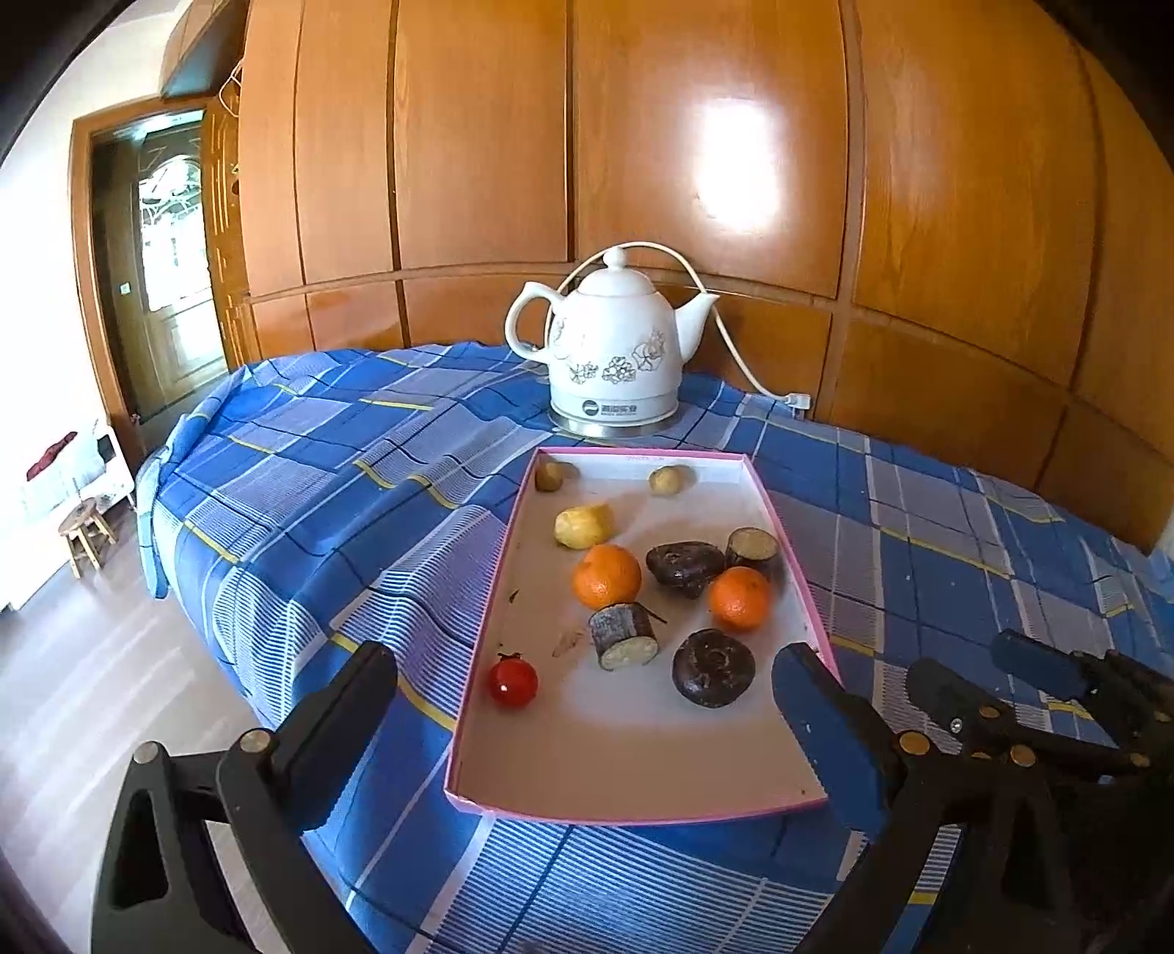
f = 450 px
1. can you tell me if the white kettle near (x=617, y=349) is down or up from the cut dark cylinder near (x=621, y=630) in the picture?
Up
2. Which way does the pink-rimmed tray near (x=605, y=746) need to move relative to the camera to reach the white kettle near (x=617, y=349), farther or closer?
Farther
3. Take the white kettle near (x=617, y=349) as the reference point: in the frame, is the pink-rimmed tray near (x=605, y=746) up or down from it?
Down
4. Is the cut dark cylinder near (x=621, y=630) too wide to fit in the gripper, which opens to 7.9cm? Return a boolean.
False
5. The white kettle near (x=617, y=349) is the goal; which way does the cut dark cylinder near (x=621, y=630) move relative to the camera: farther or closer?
Farther
